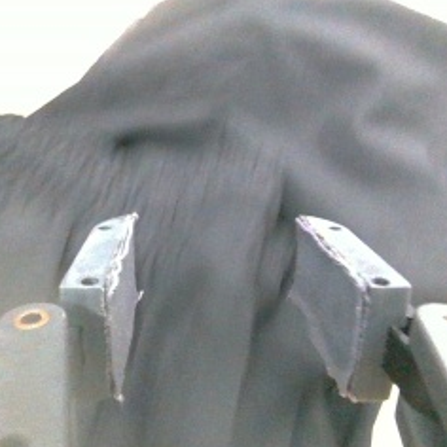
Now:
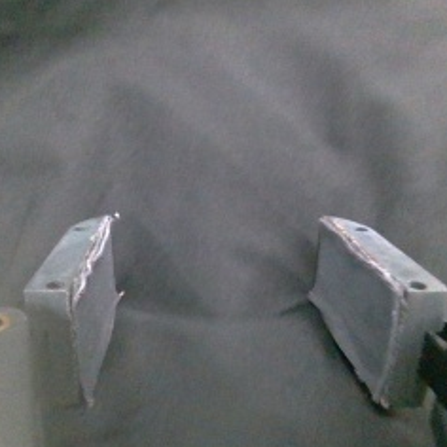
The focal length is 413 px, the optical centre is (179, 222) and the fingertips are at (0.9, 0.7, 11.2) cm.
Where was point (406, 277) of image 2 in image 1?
[370, 273]
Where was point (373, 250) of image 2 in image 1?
[342, 248]
